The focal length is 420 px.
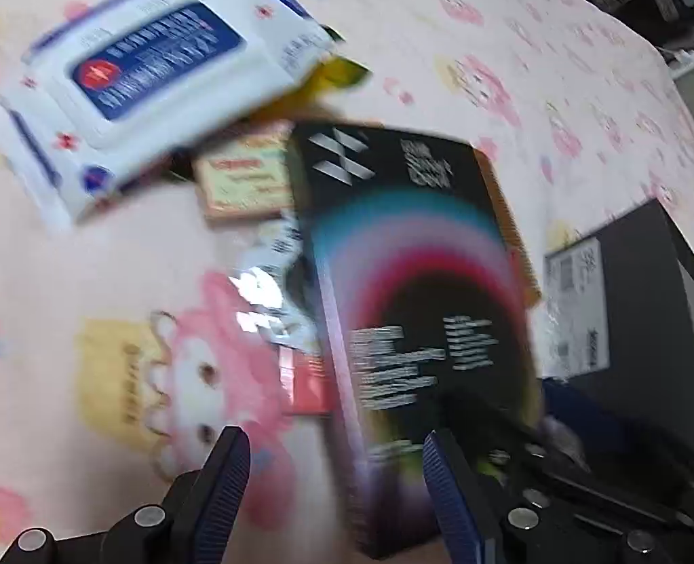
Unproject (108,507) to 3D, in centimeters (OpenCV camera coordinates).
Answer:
(-8.2, 7.4, 10.9)

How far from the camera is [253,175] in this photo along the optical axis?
182mm

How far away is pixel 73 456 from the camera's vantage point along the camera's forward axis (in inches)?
4.29

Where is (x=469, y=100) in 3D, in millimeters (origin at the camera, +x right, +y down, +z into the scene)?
(101, -153, 313)

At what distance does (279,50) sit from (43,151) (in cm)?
11.6

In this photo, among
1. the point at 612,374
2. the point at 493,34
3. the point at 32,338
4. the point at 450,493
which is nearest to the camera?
the point at 450,493

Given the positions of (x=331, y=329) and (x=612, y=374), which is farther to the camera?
(x=612, y=374)

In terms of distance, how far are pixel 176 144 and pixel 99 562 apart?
150 millimetres

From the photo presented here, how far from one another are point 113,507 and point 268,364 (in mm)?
82

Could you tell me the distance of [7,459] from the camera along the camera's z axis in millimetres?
94

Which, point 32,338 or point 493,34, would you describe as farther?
point 493,34

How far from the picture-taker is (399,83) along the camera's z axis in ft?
0.896

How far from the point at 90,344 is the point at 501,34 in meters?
0.541

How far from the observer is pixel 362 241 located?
164 millimetres

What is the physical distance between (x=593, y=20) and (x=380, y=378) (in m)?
1.163

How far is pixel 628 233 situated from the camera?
0.239 meters

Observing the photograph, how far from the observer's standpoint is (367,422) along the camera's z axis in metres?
0.139

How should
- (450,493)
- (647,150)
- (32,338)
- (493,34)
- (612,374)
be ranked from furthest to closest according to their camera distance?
(647,150) → (493,34) → (612,374) → (32,338) → (450,493)

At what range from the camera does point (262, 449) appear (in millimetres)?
147

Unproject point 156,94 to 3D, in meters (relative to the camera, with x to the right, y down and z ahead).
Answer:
(-0.078, -0.081, 0.150)

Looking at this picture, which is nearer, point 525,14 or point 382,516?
point 382,516

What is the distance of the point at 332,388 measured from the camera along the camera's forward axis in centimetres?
14.5

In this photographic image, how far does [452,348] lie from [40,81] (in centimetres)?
21.4
